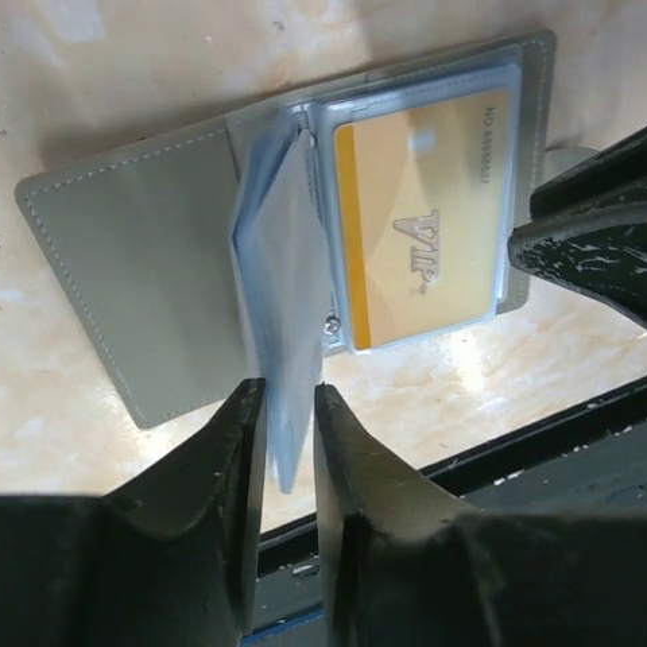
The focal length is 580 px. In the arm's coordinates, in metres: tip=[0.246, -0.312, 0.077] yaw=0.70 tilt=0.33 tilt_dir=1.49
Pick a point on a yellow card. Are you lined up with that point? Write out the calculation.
Yellow card: at (421, 155)
Going straight down, the gripper lands at: (285, 399)
Error right in the picture ≈ 0.052 m
Error up in the picture ≈ 0.042 m
Picture right, in the arm's axes = (cos(yaw), sin(yaw)) = (cos(0.70), sin(0.70)) = (0.765, 0.644)
Picture up, in the arm's axes = (-sin(yaw), cos(yaw)) = (-0.644, 0.765)
Move = error right × picture right + error up × picture up = 0.052 × (0.765, 0.644) + 0.042 × (-0.644, 0.765) = (0.013, 0.066) m
New position = tip + move = (0.246, -0.312) + (0.013, 0.066) = (0.259, -0.246) m
Distance to move = √(0.013² + 0.066²) = 0.067 m
Lined up (within 0.02 m)? 0.067 ≥ 0.02, so no
